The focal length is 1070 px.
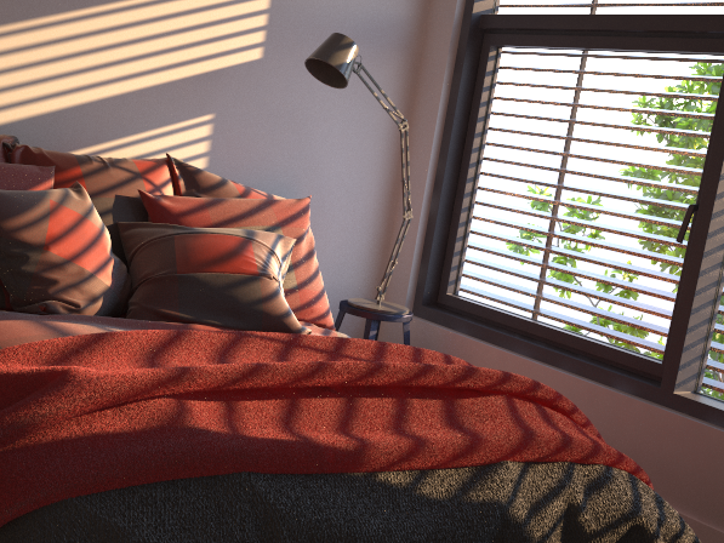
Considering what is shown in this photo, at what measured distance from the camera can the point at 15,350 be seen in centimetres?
262

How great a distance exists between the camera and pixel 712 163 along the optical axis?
3.96 meters

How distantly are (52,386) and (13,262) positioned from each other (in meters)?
1.09

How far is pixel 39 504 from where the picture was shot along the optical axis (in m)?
2.08

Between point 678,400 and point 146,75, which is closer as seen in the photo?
point 678,400

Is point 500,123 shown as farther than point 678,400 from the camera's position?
Yes

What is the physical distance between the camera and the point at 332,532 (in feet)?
7.78

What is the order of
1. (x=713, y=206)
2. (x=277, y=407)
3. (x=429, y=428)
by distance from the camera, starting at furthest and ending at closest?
(x=713, y=206)
(x=429, y=428)
(x=277, y=407)

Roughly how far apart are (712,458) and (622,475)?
2.89ft

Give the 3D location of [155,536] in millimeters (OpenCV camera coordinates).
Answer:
(-414, 533, 2125)

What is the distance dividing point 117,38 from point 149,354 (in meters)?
1.97

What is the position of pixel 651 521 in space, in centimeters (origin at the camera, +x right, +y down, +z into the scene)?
(79, 69, 298)

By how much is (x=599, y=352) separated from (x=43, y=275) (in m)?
2.26

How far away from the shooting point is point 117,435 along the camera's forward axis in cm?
229

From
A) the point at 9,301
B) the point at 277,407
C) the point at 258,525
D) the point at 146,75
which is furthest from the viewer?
the point at 146,75

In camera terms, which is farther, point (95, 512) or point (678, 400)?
point (678, 400)

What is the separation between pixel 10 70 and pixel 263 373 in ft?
6.91

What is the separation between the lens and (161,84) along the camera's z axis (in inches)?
175

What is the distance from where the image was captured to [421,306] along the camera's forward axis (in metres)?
5.19

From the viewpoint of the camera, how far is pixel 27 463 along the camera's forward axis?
2173 millimetres

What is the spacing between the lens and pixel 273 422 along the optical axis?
2.57m

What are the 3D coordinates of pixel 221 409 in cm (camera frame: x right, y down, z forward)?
(-33, 33, 253)

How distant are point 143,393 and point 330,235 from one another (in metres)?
2.77
